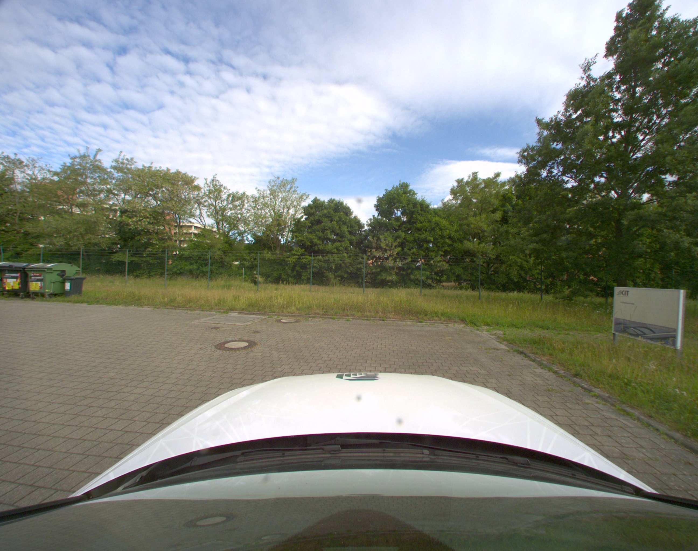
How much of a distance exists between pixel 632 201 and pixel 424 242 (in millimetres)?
14795

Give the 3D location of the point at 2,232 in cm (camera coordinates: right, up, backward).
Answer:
(-4650, 547, -3455)

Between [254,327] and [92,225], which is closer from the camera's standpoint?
[254,327]

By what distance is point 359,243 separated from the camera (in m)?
31.4

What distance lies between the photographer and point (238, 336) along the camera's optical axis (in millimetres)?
5969

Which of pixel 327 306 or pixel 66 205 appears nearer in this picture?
pixel 327 306

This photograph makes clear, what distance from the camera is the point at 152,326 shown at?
6494 millimetres

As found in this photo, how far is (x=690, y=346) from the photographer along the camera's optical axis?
5534mm

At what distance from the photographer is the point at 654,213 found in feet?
28.0

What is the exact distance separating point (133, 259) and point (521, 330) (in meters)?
35.3

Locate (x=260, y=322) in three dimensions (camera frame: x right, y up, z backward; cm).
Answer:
(-265, -138, -745)

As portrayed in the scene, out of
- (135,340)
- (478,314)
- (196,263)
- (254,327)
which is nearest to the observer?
(135,340)

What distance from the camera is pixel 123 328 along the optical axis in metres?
6.21

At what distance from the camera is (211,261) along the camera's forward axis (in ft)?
95.5

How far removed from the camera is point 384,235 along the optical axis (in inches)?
1001

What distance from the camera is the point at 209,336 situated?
5.73 metres

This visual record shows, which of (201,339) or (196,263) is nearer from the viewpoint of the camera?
(201,339)

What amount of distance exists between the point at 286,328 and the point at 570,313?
33.2 feet

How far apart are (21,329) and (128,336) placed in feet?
8.68

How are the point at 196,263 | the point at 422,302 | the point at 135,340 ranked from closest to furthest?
the point at 135,340
the point at 422,302
the point at 196,263

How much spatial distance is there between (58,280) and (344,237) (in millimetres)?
19861

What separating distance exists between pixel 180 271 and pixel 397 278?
2259 centimetres

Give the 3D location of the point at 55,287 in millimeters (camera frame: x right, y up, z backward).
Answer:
(-11869, -517, -10369)
